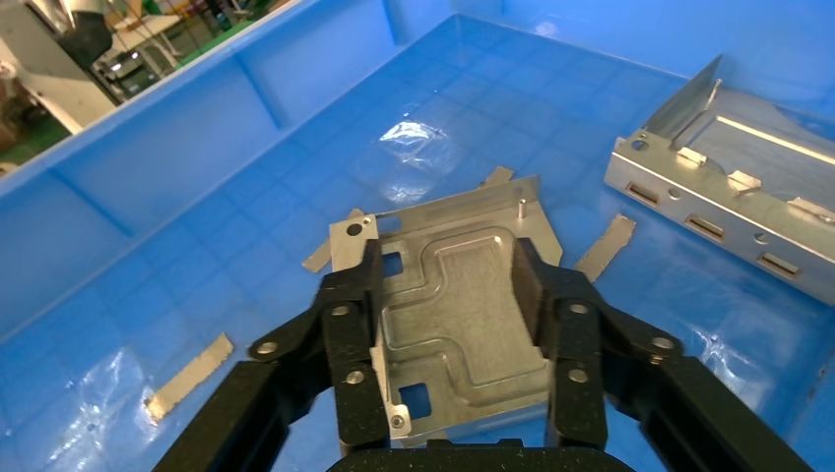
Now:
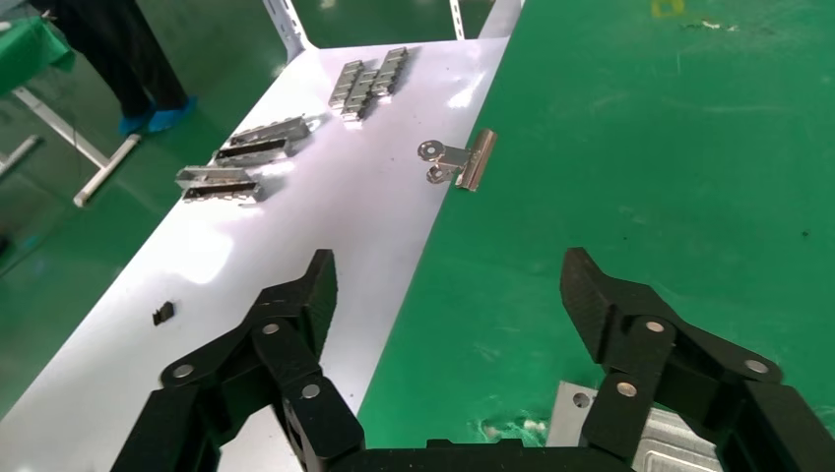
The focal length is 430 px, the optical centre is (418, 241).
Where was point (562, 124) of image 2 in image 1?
out of view
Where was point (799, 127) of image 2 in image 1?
out of view
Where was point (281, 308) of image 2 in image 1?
on the gripper
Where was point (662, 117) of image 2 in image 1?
out of view
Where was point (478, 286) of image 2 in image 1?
out of view
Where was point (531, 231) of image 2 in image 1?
out of view
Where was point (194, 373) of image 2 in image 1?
on the gripper
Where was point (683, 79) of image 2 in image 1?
out of view
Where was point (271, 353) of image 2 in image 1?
on the gripper
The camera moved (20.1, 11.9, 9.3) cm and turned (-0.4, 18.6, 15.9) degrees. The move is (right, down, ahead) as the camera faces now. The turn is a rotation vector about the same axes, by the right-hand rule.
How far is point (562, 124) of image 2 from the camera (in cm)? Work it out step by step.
Match in image 1: out of view, so can't triangulate
Estimated depth ≈ 38.3 cm
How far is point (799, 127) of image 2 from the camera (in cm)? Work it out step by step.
Match in image 1: out of view, so can't triangulate
Estimated depth ≈ 32.2 cm
